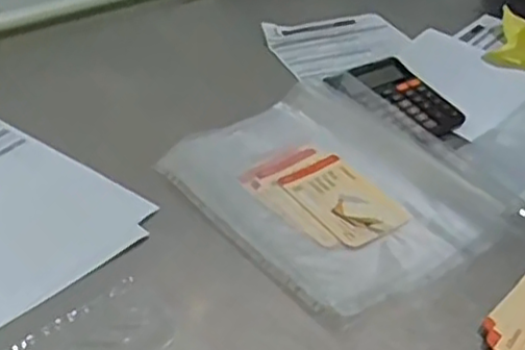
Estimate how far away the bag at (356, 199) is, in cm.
77.2
